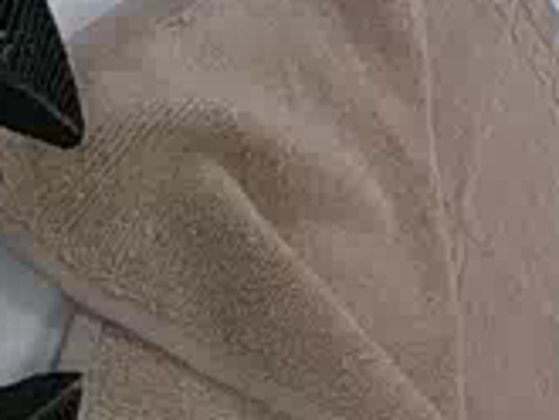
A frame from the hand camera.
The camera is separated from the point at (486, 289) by 39.7 cm.
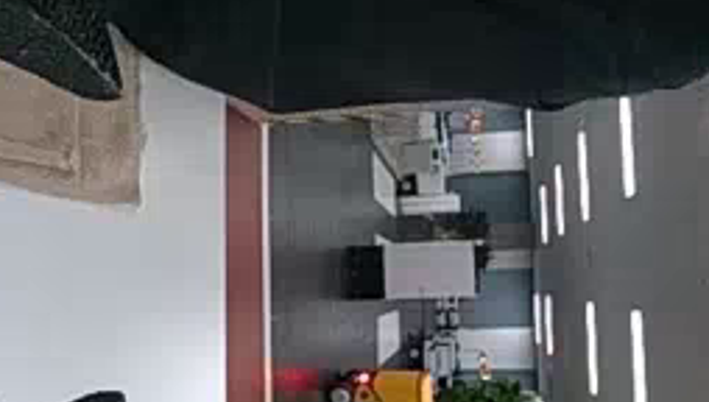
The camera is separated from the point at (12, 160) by 32.1 cm.
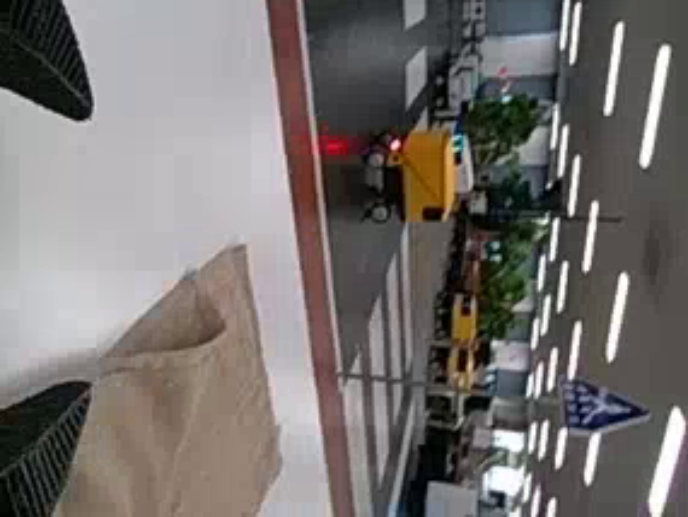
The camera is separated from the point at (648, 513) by 525.1 cm.
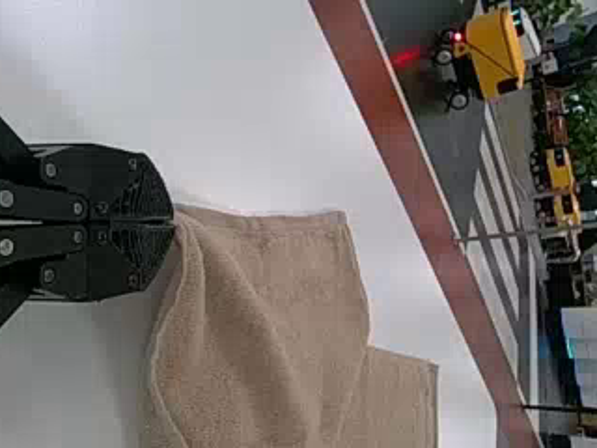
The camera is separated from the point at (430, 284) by 67.7 cm.
